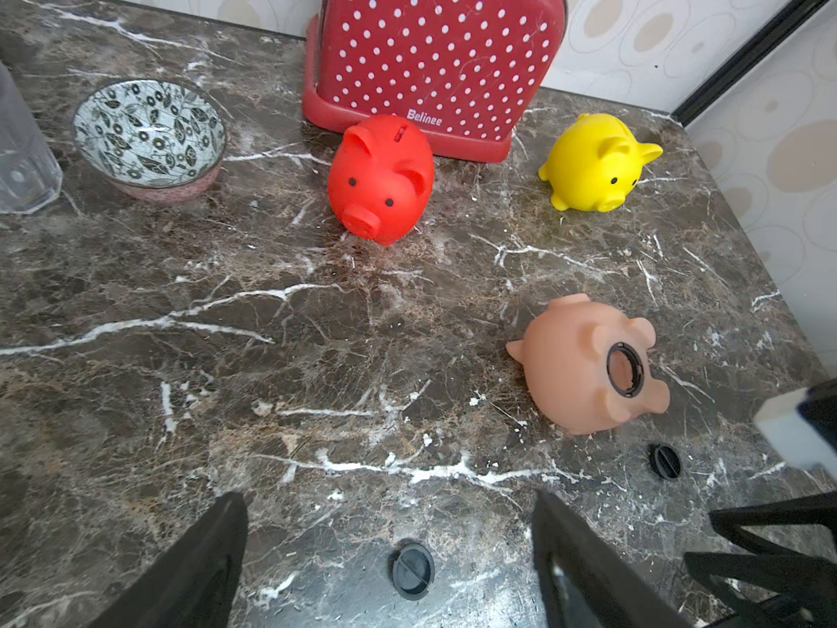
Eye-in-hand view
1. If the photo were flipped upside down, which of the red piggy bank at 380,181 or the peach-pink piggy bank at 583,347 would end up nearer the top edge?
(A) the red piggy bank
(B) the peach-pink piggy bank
B
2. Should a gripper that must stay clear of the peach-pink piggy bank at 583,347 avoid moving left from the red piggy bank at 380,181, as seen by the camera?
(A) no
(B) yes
A
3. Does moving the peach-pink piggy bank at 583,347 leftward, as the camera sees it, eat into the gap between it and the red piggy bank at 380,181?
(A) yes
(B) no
A
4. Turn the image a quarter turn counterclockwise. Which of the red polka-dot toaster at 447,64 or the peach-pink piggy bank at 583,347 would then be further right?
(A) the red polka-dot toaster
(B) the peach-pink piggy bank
B
